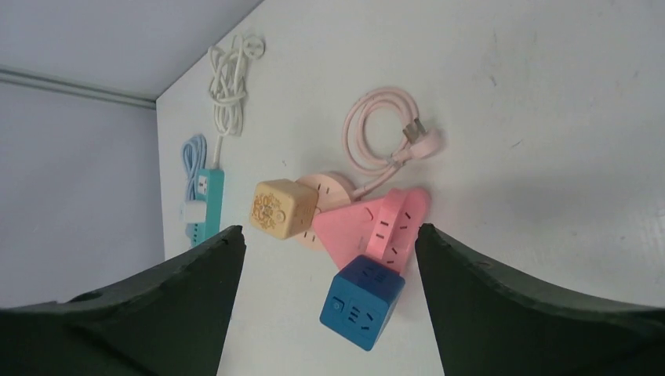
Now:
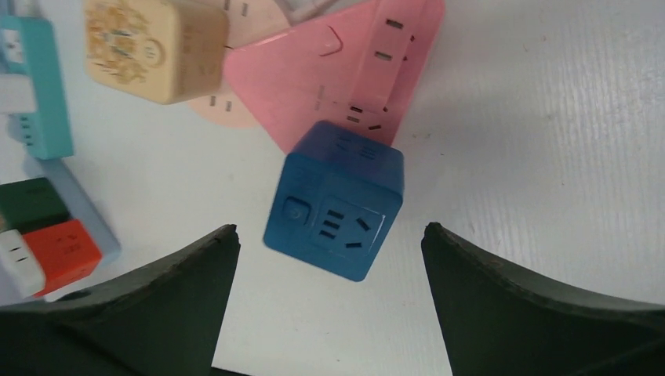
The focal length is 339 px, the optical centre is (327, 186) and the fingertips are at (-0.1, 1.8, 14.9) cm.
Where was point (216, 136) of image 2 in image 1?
[306, 253]
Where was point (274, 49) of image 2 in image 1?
[338, 215]
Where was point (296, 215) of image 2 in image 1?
[336, 307]
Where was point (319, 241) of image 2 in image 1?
[347, 323]
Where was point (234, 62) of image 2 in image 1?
[318, 219]
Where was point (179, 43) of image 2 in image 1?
[292, 213]
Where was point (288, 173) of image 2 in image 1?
[334, 284]
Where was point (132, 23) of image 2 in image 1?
[274, 203]
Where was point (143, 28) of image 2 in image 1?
[278, 205]
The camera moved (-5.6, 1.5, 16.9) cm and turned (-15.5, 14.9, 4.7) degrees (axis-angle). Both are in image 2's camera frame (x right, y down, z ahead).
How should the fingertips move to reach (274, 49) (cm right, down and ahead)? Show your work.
Same point in image 1: (338, 215)
Lens distortion: small
With the camera's turn undone = (338, 215) rotated by (15.5, -14.9, -4.7) degrees = (246, 124)
Parallax in y = 124 - 49 = 75 px
Pixels from centre = 124 - 186 = -62 px
Depth = (focal length * move down - pixels from centre * move ahead) / parallax = (339 * 1.5 - (-62) * 16.9) / 75 = (508.5 - (-1047.8)) / 75 = 1556.3 / 75 = 20.8 cm
Right of the camera = (x - centre x) * depth / focal length = (274 - 327) * 20.8 / 339 = -3.3 cm
Down from the camera = (y - centre y) * depth / focal length = (49 - 186) * 20.8 / 339 = -8.4 cm
Offset = (right, down, depth) - fingertips = (-3.3, -8.4, 20.8) - (-0.1, 1.8, 14.9) = (-3.2, -10.2, 5.9) cm
Between the fingers? no
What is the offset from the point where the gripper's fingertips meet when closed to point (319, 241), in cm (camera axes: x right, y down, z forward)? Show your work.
Same point in image 1: (347, 323)
Lens distortion: small
With the camera's turn undone = (347, 323) rotated by (15.5, -14.9, -4.7) degrees = (266, 227)
Parallax in x = 266 - 319 = -53 px
Pixels from centre = 266 - 327 = -61 px
Depth = (focal length * move right - pixels from centre * move ahead) / parallax = (339 * (-5.6) - (-61) * 16.9) / (-53) = (-1898.4 - (-1030.9)) / (-53) = -867.5 / (-53) = 16.4 cm
Right of the camera = (x - centre x) * depth / focal length = (319 - 327) * 16.4 / 339 = -0.4 cm
Down from the camera = (y - centre y) * depth / focal length = (241 - 186) * 16.4 / 339 = 2.7 cm
Offset = (right, down, depth) - fingertips = (-0.4, 2.7, 16.4) - (-0.1, 1.8, 14.9) = (-0.3, 0.9, 1.5) cm
Between the fingers? maybe
